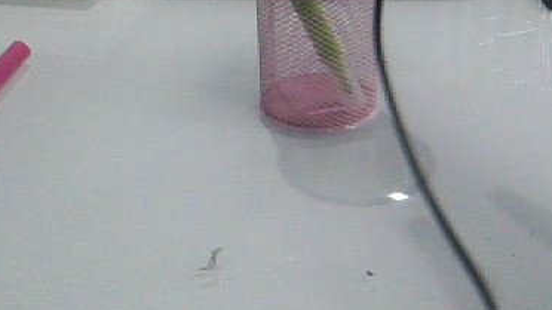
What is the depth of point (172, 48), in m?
0.598
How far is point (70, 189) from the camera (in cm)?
41.5
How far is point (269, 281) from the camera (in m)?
0.345
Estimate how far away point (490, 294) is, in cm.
33.7
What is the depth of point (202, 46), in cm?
60.5
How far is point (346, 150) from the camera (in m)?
0.454
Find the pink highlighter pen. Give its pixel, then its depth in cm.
(12, 58), 54.2 cm
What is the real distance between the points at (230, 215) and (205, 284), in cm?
5.4
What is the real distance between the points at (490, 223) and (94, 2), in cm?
46.7
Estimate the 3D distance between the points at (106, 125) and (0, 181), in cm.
7.9
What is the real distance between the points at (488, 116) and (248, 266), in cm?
20.7
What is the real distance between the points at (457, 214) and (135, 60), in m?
0.299
